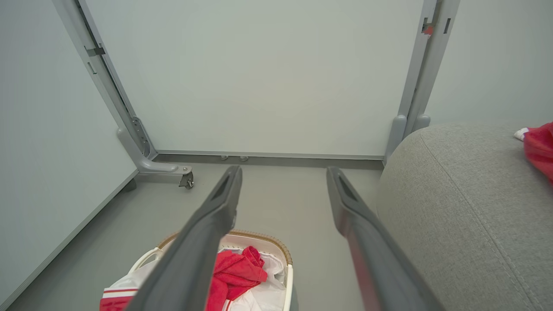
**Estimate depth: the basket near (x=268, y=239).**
I'd estimate 47.8 centimeters.

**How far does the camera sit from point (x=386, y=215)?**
About 46.7 centimeters.

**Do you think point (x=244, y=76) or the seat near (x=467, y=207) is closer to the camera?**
The seat near (x=467, y=207) is nearer.

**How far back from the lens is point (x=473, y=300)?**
Maybe 21.9 centimeters.

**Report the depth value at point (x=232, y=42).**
I'd say 66.1 centimeters.

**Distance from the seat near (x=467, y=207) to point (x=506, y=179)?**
Just about 6.7 centimeters.

